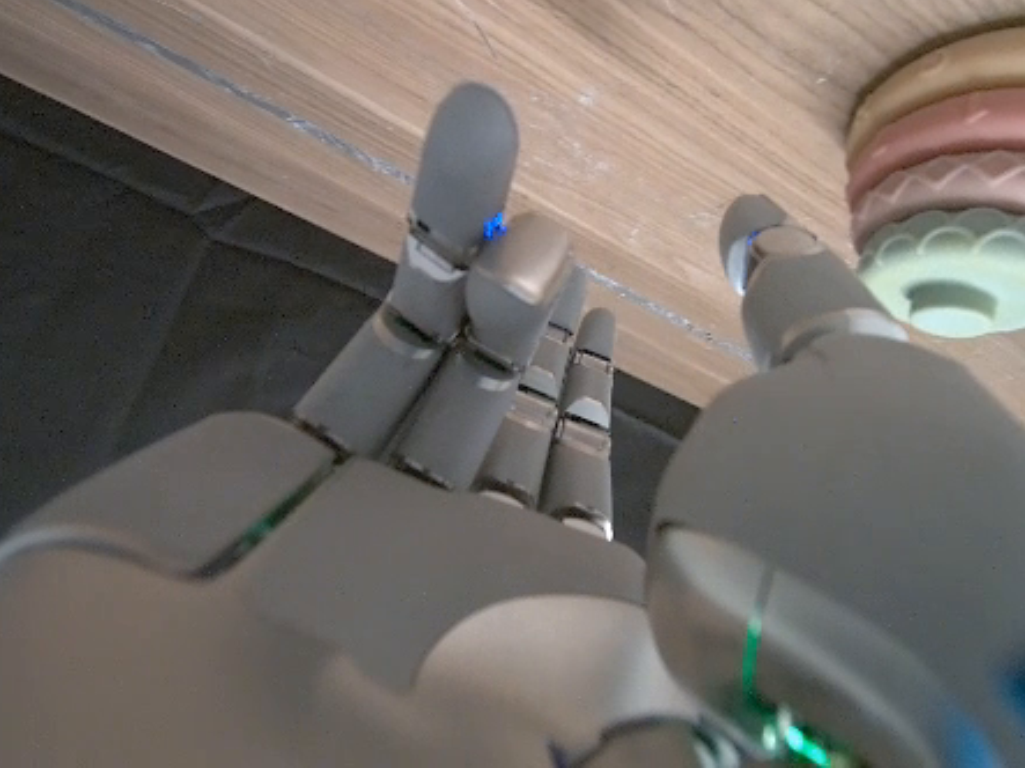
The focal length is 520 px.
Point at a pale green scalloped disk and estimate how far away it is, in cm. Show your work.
Pixel: (972, 271)
Endpoints: (969, 209), (976, 336)
Size in pixels = √((976 − 969)² + (336 − 209)²) = 127 px
True size ≈ 4.5 cm
Distance from the camera = focal length × true size / size in pixels = 520 × 4.5 / 127 = 18.4 cm
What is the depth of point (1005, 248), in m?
0.16
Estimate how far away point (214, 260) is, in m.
0.59
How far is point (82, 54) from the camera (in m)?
0.42
